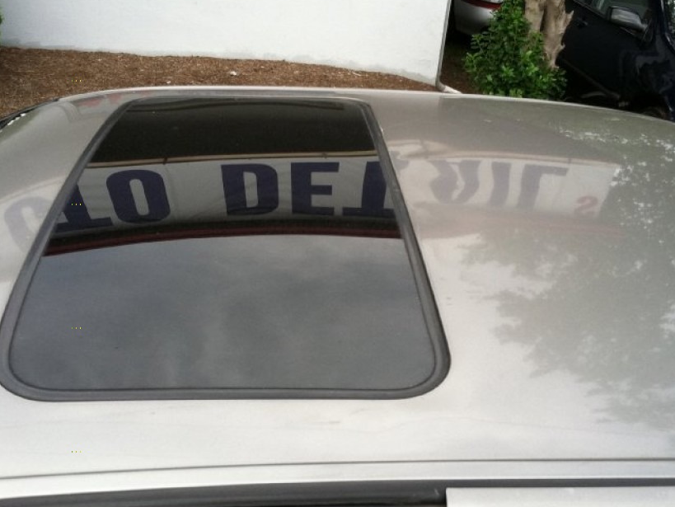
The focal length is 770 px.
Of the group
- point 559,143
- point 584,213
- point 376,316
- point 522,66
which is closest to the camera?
point 376,316

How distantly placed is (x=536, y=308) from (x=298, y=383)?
0.49 m

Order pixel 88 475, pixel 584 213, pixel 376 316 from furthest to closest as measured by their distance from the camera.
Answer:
pixel 584 213
pixel 376 316
pixel 88 475

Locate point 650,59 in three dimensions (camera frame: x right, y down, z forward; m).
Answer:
(2.35, -1.45, 5.80)

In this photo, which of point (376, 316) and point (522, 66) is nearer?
point (376, 316)

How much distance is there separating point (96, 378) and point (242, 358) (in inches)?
9.7

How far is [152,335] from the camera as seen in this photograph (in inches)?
54.4

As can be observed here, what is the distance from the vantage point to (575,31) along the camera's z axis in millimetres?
6928

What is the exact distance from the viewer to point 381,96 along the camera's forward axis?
2.68m

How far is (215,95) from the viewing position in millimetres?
2568

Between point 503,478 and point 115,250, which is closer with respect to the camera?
point 503,478

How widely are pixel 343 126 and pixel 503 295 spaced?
35.1 inches

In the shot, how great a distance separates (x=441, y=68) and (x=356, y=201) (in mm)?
6084

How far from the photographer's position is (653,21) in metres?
5.91

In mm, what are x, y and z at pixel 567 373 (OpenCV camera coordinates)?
(402, 209, 1365)

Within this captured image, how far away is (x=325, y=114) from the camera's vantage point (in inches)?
92.1

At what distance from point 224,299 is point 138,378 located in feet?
0.77

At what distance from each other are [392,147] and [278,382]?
3.06 feet

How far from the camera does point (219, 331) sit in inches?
55.0

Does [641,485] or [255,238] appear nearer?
[641,485]

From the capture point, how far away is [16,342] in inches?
53.5

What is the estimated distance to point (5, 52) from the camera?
645cm

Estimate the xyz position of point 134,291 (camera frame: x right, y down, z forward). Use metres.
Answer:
(-0.39, 0.07, 1.48)
